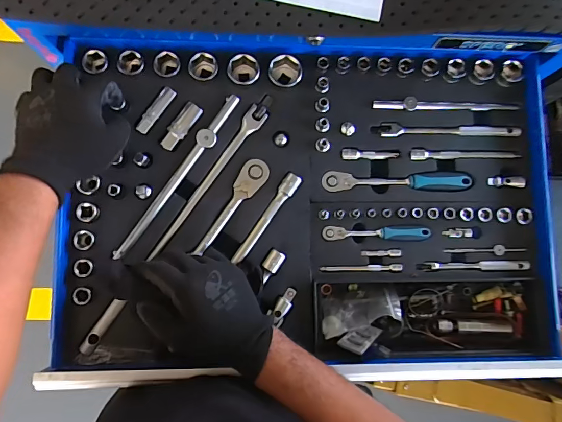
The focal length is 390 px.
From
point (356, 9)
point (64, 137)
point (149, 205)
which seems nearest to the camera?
point (64, 137)

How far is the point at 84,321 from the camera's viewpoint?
45.8cm

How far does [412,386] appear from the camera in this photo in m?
1.269

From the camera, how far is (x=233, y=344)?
1.268 ft

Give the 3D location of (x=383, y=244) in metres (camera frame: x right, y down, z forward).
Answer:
(0.127, 0.042, 0.487)

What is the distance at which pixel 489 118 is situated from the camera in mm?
518

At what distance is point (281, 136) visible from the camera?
49.8cm

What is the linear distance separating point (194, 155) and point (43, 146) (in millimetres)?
163

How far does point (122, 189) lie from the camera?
473 millimetres

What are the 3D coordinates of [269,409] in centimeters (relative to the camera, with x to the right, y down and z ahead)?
(-1.1, 18.2, 35.8)

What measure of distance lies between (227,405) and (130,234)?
0.231 metres

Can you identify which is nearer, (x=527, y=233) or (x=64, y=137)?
(x=64, y=137)

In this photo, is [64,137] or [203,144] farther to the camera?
[203,144]

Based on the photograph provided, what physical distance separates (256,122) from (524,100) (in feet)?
1.182

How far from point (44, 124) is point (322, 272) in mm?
336

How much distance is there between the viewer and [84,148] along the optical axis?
0.397 m

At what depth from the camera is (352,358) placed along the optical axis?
0.451 m

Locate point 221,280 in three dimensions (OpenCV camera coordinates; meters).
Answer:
(-0.062, 0.072, 0.410)

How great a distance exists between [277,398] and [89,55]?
455mm

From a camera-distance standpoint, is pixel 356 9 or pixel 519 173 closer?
pixel 356 9

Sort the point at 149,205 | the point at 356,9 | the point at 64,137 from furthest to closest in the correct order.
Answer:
the point at 149,205 > the point at 356,9 > the point at 64,137

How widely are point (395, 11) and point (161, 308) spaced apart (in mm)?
404

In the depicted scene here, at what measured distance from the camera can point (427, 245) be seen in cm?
49.1
